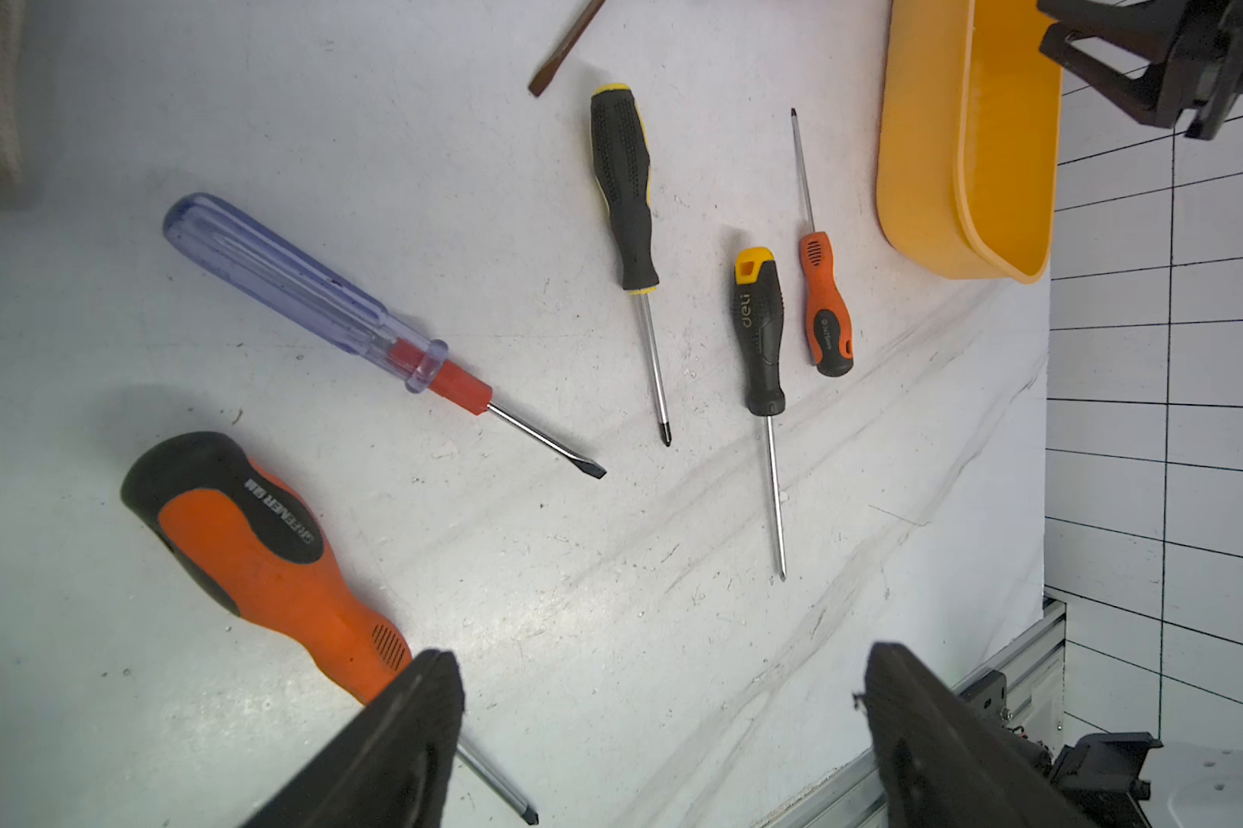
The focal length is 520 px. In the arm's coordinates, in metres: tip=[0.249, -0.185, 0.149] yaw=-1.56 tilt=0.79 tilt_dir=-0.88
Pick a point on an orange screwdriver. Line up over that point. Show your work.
Orange screwdriver: at (262, 548)
Spot straight below the gripper: (432, 513)
Error right in the image ≈ -0.054 m
Error up in the image ≈ 0.005 m (measured parallel to the ground, though from here the point appears below the landing spot)
Image right, in the arm's axes = (cos(yaw), sin(yaw)) = (cos(-1.56), sin(-1.56)) = (0.011, -1.000)
Image up, in the arm's axes = (-sin(yaw), cos(yaw)) = (1.000, 0.011)
Move = error right * image right + error up * image up = -0.054 * (0.011, -1.000) + 0.005 * (1.000, 0.011) = (0.004, 0.054) m
Goal = tip + move = (0.249, -0.185) + (0.004, 0.054) = (0.253, -0.131) m
Length of the move = sqrt(0.004^2 + 0.054^2) = 0.054 m
Lined up before moving (within 0.02 m)? 0.054 >= 0.02, so no
